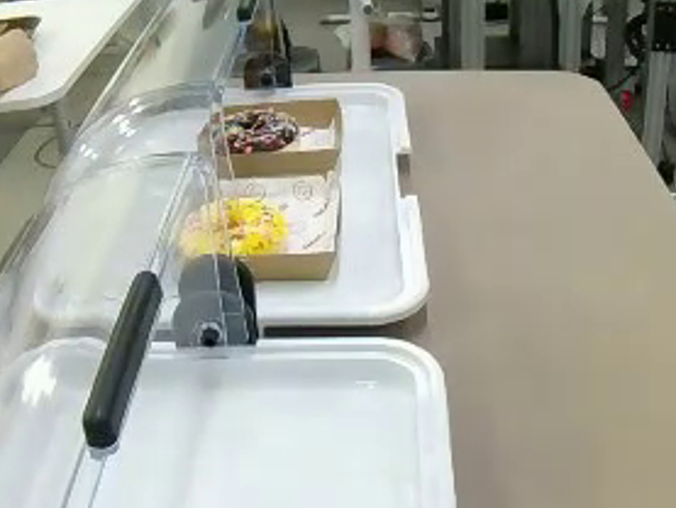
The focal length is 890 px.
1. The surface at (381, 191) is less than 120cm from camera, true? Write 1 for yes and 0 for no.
1
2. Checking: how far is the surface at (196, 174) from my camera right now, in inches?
19.3in, roughly.
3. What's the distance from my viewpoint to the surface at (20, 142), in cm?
300.2cm from the camera.
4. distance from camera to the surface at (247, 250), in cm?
About 69.7cm.
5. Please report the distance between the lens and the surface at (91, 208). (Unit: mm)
Depth: 438mm.
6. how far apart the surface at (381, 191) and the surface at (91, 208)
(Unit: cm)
My estimate is 40.9cm.
